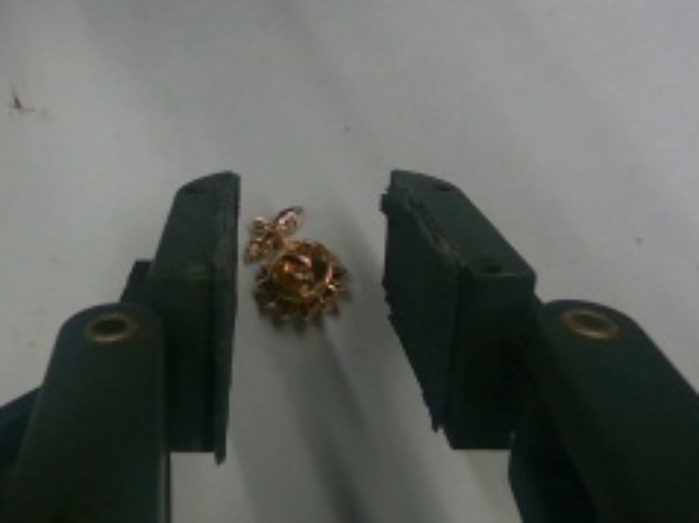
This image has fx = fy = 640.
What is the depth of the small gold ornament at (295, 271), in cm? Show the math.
True span ≈ 2.1 cm
Endpoints: (274, 218), (316, 324)
Span in the image = √((316 − 274)² + (324 − 218)²) = 114 px
Distance from the camera = focal length × true span / span in the image = 640 × 2.1 / 114 = 11.8 cm
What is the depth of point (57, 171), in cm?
12.8
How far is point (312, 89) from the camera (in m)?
0.136
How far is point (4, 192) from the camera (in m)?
0.126
